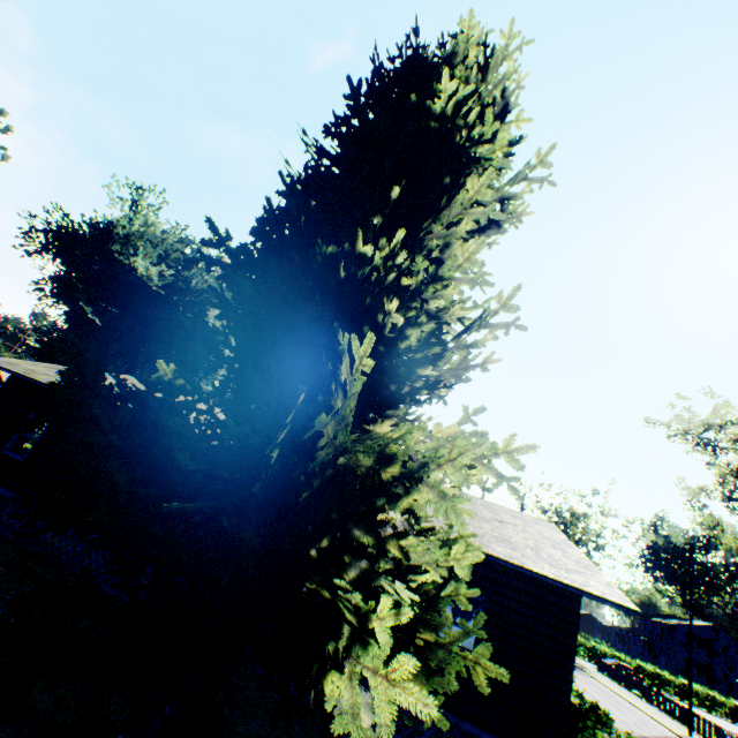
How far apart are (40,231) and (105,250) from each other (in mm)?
3933

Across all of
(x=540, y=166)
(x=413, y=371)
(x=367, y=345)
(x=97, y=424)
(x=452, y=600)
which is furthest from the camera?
(x=452, y=600)

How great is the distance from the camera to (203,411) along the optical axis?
29.1 ft

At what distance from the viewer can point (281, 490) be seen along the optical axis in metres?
5.66

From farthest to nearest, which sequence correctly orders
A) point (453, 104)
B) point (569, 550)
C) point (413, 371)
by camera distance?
1. point (569, 550)
2. point (453, 104)
3. point (413, 371)

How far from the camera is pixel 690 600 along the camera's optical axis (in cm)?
2675

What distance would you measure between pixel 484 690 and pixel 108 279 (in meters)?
29.9

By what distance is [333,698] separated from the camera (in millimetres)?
4098

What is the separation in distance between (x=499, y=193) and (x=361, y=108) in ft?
14.5

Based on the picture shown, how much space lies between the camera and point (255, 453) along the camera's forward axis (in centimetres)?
614

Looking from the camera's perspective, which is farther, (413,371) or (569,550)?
(569,550)

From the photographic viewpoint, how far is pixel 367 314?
650cm

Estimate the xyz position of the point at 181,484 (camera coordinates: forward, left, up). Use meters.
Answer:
(5.43, 2.76, -1.71)

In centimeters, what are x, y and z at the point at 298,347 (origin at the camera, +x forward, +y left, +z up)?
(700, 135, 40)

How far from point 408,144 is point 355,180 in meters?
1.55

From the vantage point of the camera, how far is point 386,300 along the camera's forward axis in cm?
612

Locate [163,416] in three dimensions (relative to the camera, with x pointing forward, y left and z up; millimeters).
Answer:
(5117, 2854, -664)

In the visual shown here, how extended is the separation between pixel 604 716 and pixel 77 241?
34709mm

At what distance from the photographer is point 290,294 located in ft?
24.0

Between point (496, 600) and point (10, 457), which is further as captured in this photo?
point (10, 457)

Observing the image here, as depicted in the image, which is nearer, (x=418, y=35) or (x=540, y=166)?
(x=540, y=166)

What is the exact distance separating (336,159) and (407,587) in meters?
9.27

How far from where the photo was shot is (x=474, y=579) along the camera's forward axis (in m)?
9.40
